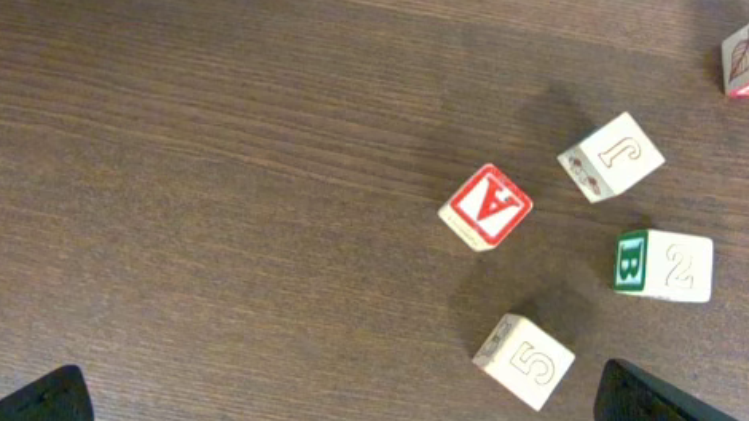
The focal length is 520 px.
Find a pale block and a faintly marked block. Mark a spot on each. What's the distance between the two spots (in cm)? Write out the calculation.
Pale block: at (490, 206), depth ≈ 24.3 cm
Faintly marked block: at (617, 157), depth ≈ 24.6 cm
Gap in the image plane ≈ 6.7 cm
Depth gap = 24.6 - 24.3 = 0.3 cm
Total distance = sqrt(gap in the image plane^2 + depth gap^2) = sqrt(6.7^2 + 0.3^2) = 6.7 cm
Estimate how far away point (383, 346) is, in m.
0.264
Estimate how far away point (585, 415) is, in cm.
25.8
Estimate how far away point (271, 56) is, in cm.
28.8
